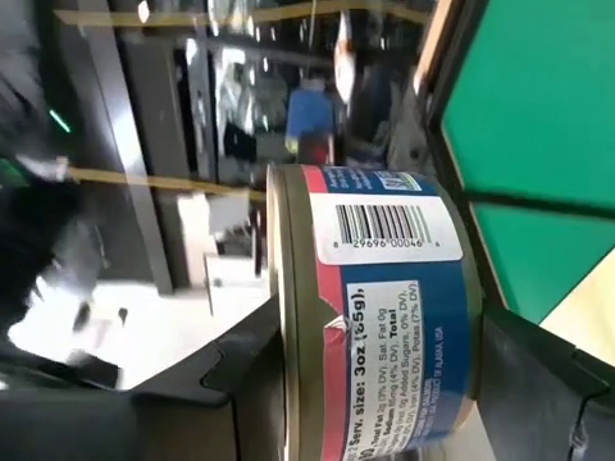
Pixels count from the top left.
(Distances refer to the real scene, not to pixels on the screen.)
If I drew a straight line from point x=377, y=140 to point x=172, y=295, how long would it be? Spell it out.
Two hundred sixty-three centimetres
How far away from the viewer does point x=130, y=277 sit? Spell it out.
Four hundred thirteen centimetres
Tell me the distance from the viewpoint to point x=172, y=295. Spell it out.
Four hundred twenty-six centimetres
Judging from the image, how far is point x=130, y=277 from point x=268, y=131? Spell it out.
One hundred ninety-eight centimetres
